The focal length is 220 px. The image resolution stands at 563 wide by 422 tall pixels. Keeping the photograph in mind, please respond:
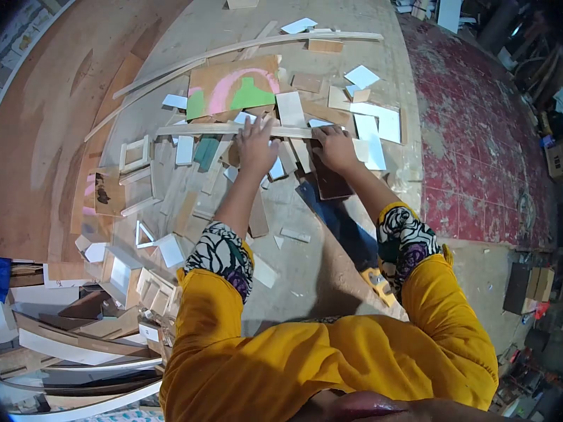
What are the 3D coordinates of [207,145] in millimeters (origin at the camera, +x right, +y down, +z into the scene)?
(-204, -181, 556)

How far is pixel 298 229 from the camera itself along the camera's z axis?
54.6 cm

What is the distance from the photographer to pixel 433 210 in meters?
1.117

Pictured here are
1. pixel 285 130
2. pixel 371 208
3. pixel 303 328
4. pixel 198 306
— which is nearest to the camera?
pixel 198 306

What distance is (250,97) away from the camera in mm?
588

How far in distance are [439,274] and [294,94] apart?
0.566 m

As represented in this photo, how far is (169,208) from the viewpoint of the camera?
1.881 ft

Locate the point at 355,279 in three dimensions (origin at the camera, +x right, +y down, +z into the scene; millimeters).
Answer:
(197, 178, 528)

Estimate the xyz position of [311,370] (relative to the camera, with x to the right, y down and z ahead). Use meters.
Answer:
(0.037, 0.187, 0.203)

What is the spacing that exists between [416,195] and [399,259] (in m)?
0.343

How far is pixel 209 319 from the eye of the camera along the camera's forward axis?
0.244 meters

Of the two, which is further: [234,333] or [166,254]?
[166,254]

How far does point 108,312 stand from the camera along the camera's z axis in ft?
3.334

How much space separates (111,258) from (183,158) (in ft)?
1.362

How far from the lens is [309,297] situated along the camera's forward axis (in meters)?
0.529

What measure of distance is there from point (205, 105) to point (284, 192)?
1.211ft

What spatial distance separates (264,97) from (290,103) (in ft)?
0.300

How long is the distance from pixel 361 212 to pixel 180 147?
0.535 metres

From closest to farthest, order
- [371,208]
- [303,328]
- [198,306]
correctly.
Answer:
1. [198,306]
2. [303,328]
3. [371,208]

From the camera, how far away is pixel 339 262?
53.8 centimetres

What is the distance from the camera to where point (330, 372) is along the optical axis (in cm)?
19.2

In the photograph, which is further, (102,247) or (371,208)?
(102,247)

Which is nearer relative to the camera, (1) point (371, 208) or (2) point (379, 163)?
(1) point (371, 208)
